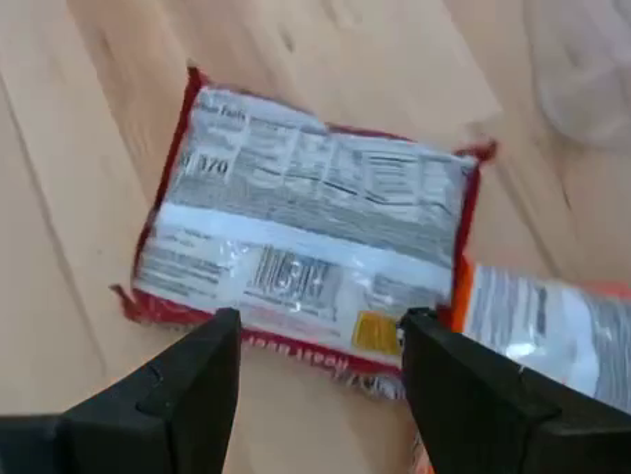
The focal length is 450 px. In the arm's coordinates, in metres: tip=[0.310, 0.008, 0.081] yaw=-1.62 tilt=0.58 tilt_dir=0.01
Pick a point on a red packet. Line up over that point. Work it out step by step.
Red packet: at (307, 250)
Spot straight below the gripper: (312, 335)
Offset right in the image ≈ -0.001 m
Offset up in the image ≈ 0.027 m
Image right, in the arm's axes = (cos(yaw), sin(yaw)) = (cos(-1.62), sin(-1.62)) = (-0.049, -0.999)
Image up, in the arm's axes = (-sin(yaw), cos(yaw)) = (0.999, -0.049)
Move = offset right × image right + offset up × image up = -0.001 × (-0.049, -0.999) + 0.027 × (0.999, -0.049) = (0.027, 0.000) m
Goal = tip + move = (0.310, 0.008) + (0.027, 0.000) = (0.337, 0.008) m
Length of the move = √(0.027² + 0.000²) = 0.027 m
Lined up to begin with (within 0.02 m)? 0.027 ≥ 0.02, so no
